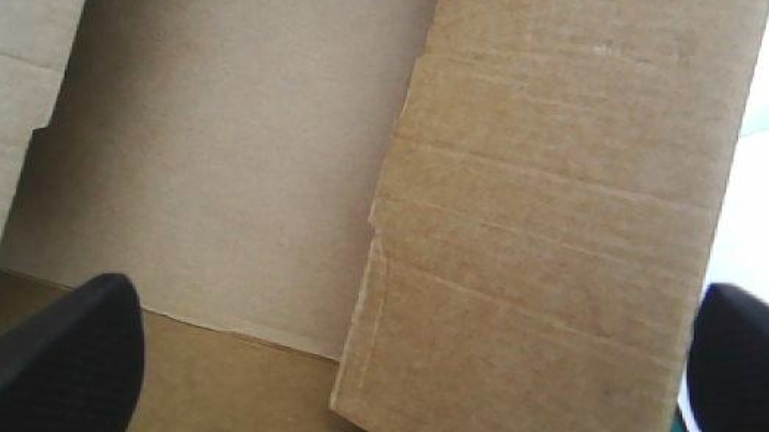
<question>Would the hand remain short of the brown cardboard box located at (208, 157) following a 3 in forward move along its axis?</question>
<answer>yes</answer>
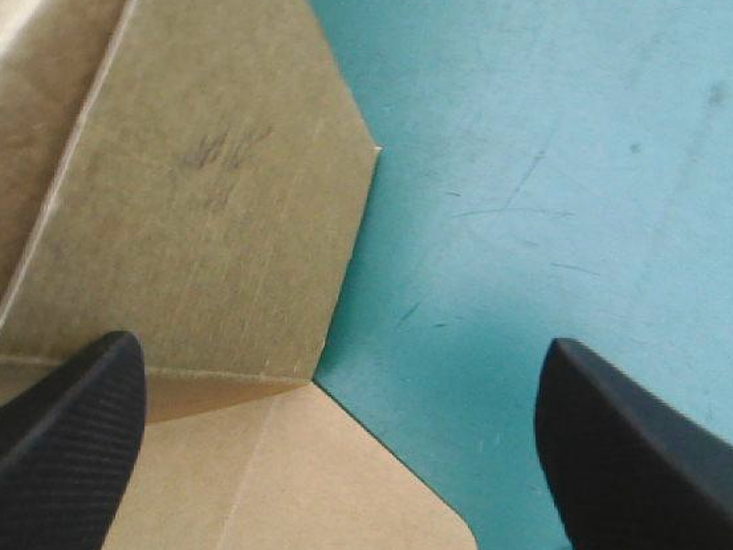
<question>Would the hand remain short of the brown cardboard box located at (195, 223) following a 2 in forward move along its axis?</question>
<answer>no</answer>
